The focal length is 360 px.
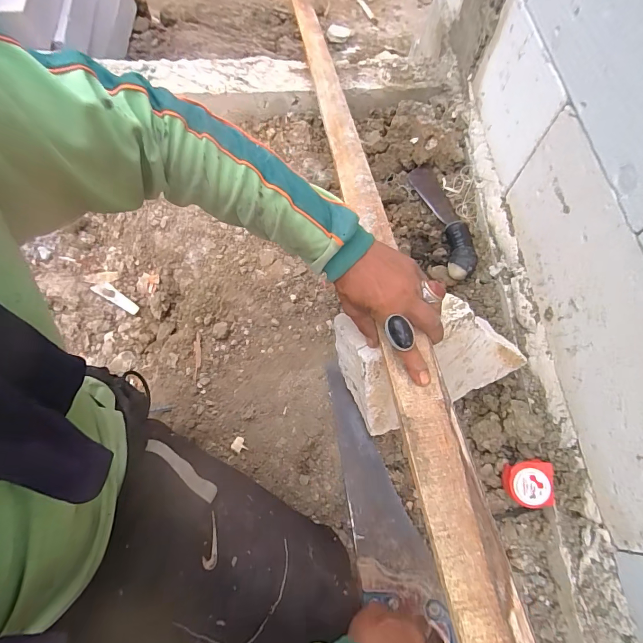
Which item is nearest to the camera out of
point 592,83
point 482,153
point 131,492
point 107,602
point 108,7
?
point 107,602

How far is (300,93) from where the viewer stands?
0.908 m

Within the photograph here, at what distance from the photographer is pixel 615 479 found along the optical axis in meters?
0.454

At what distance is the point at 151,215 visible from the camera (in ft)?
2.913

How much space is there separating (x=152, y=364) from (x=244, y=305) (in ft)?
0.887

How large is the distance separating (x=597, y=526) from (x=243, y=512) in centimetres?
46.6

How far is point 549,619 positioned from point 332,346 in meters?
0.499

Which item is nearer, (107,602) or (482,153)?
(107,602)

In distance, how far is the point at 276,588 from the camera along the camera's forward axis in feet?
1.358

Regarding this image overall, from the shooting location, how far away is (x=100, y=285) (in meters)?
0.893

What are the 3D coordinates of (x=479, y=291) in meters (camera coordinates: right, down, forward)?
(0.307, -0.059, 0.703)

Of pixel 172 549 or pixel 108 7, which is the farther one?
pixel 108 7

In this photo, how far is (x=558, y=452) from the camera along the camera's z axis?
53.2 centimetres

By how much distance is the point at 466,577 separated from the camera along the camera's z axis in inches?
11.10

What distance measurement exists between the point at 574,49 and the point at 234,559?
82.5 cm

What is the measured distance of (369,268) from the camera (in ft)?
1.293

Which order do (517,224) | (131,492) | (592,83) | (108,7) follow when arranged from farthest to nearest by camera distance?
(108,7) → (517,224) → (592,83) → (131,492)

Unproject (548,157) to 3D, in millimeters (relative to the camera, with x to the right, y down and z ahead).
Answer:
(373, -269, 593)

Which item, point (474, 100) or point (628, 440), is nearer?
point (628, 440)

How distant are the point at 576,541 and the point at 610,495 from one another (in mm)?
88

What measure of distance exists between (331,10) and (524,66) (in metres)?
1.339

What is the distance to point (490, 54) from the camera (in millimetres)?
765

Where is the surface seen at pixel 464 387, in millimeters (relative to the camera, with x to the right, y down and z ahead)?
(224, 104, 565)
